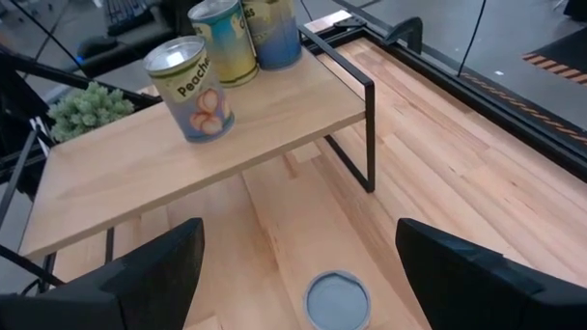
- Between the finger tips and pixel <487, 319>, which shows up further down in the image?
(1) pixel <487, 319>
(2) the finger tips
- (1) pixel <487, 319>
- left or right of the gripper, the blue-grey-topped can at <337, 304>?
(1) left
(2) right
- (2) right
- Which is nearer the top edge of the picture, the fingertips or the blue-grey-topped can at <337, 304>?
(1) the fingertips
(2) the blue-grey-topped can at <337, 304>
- (1) the fingertips
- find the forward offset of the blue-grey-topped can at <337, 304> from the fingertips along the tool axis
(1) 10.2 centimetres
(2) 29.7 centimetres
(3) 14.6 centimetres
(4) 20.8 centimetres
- (3) 14.6 centimetres
